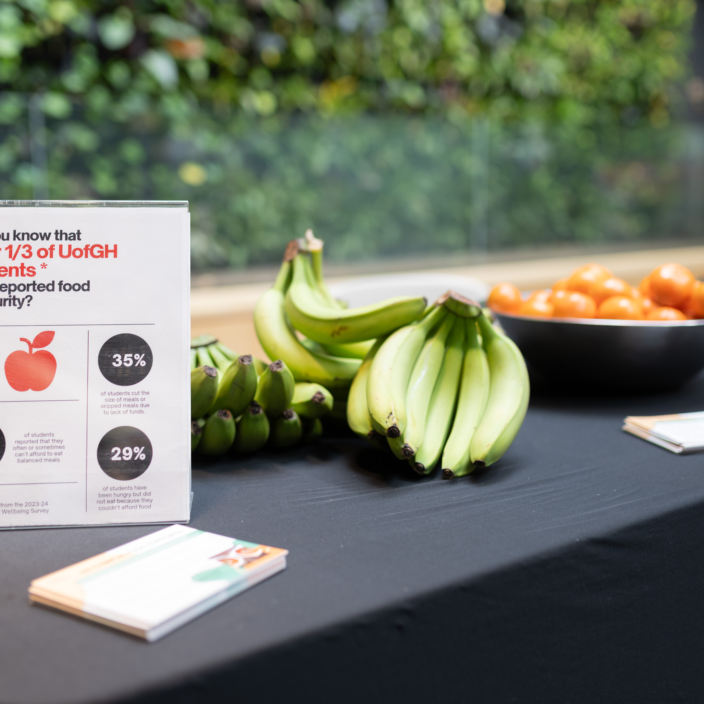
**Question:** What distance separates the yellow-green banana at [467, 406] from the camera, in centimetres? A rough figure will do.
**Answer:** 114 centimetres

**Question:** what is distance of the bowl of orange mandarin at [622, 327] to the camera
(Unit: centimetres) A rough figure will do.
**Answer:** 132 centimetres

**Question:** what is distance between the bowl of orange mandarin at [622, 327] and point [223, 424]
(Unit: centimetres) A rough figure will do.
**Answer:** 49 centimetres

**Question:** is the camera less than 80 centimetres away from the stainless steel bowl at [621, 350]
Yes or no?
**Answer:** No

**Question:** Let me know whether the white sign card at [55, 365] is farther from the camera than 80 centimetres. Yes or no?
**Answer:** Yes

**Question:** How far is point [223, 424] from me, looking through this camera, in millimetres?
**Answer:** 1128 millimetres

